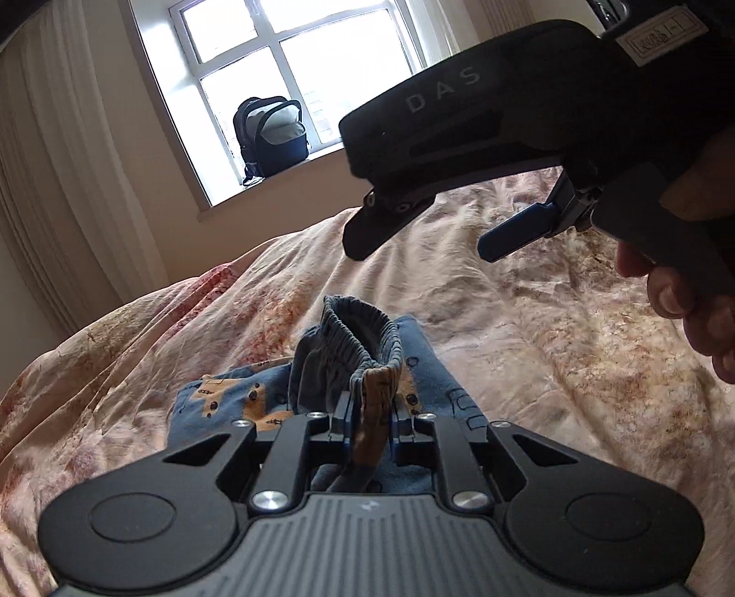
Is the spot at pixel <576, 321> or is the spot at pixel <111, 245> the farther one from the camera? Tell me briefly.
Farther: the spot at pixel <111, 245>
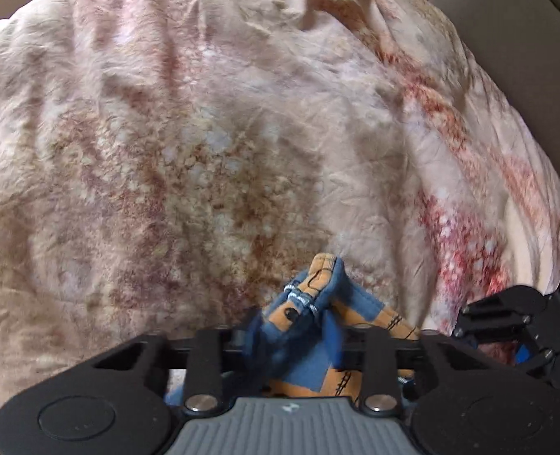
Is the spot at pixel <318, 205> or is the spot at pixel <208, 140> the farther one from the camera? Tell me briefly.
Farther: the spot at pixel <318, 205>
